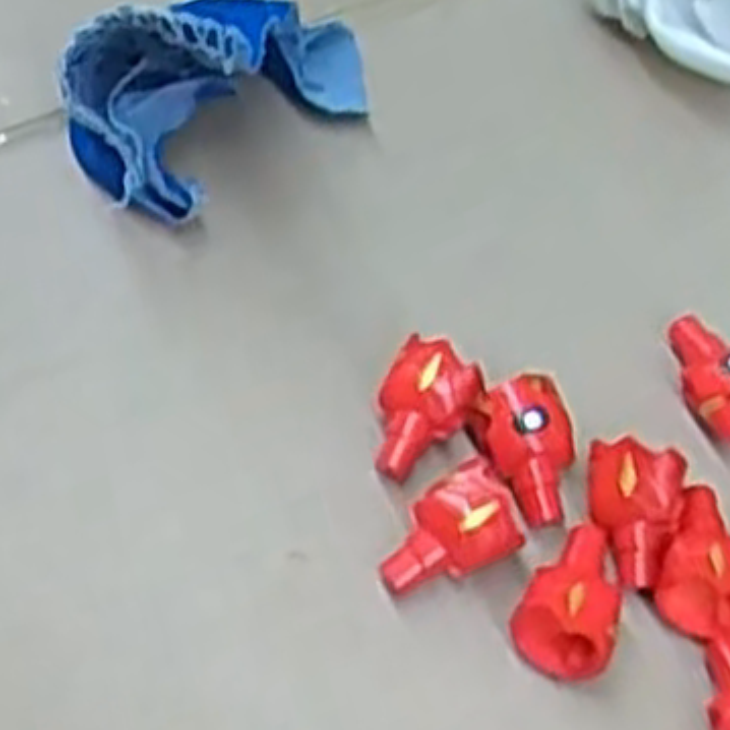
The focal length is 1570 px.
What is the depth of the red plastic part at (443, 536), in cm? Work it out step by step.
Edge pixels: (379, 569), (514, 501)
True size ≈ 2.6 cm
Apparent size = √((514 - 379)² + (569 - 501)²) = 151 px
Depth = focal length · true size / apparent size = 1570 · 2.6 / 151 = 27.0 cm
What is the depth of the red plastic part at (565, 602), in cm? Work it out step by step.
Edge pixels: (580, 523), (580, 684)
True size ≈ 2.7 cm
Apparent size = 684 - 523 = 161 px
Depth = focal length · true size / apparent size = 1570 · 2.7 / 161 = 26.3 cm
